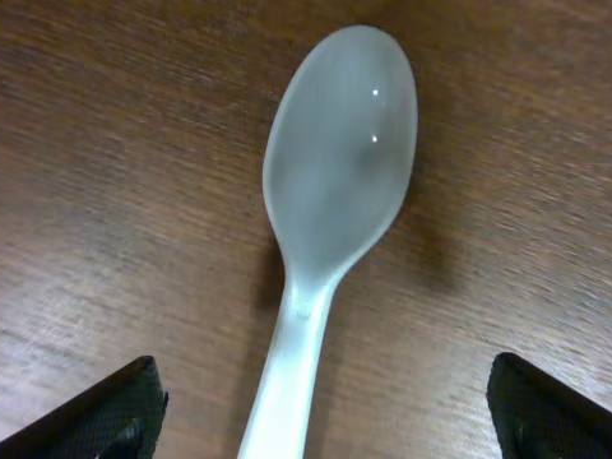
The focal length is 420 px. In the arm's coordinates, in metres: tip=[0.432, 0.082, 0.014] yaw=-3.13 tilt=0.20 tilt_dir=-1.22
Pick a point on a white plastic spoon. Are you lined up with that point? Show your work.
White plastic spoon: pixel (338, 158)
Where the gripper would land: (333, 329)
Gap right in the image: about 0.002 m
Gap up in the image: about 0.049 m
Image right, in the arm's axes = (cos(yaw), sin(yaw)) = (cos(-3.13), sin(-3.13)) = (-1.000, -0.012)
Image up, in the arm's axes = (-sin(yaw), cos(yaw)) = (0.012, -1.000)
Move = gap right * image right + gap up * image up = 0.002 * (-1.000, -0.012) + 0.049 * (0.012, -1.000) = (-0.001, -0.049) m
New position = tip + move = (0.432, 0.082) + (-0.001, -0.049) = (0.431, 0.033) m
Length of the move = sqrt((-0.001)^2 + (-0.049)^2) = 0.049 m
Lined up (within 0.02 m)? 0.049 >= 0.02, so no
